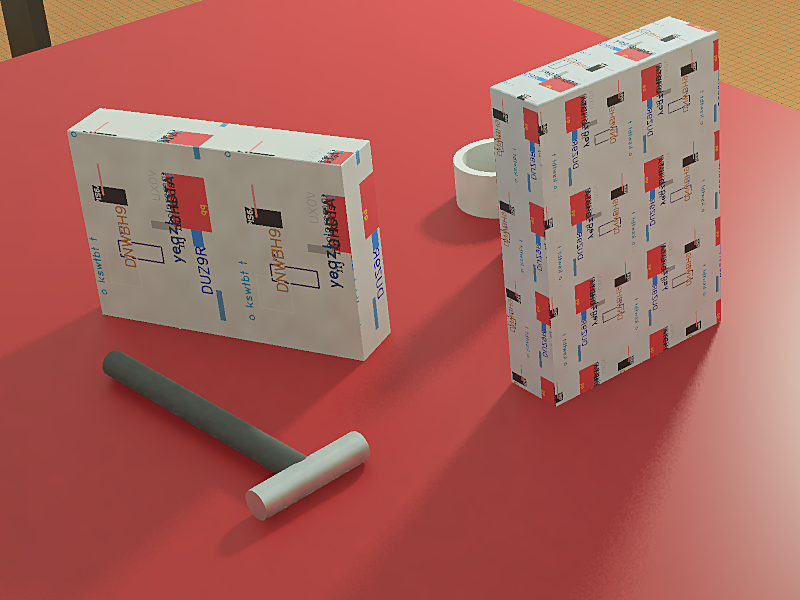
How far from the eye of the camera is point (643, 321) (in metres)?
1.608

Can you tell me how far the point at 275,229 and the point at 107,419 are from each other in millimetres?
223

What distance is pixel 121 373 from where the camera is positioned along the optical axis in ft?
5.432

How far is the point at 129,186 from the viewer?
1.698 meters

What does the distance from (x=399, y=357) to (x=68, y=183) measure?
575mm

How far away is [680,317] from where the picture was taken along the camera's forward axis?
1.637 m

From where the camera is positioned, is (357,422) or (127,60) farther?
(127,60)

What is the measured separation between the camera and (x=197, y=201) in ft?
5.477

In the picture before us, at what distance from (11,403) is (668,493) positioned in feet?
1.976

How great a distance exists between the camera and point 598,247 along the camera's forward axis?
153.9 centimetres

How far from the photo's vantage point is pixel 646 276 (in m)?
1.590

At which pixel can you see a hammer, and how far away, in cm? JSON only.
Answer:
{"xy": [245, 439], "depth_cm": 153.6}

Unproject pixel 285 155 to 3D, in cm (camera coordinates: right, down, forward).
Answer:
(-9.9, -12.5, 160.5)

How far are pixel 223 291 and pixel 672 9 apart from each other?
3.357 meters

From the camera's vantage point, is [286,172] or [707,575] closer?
[707,575]

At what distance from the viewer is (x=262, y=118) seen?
7.163 feet

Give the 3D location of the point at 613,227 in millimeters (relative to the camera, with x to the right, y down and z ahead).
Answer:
(178, -60, 1542)

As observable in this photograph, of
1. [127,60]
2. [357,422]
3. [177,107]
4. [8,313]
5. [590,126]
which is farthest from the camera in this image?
[127,60]
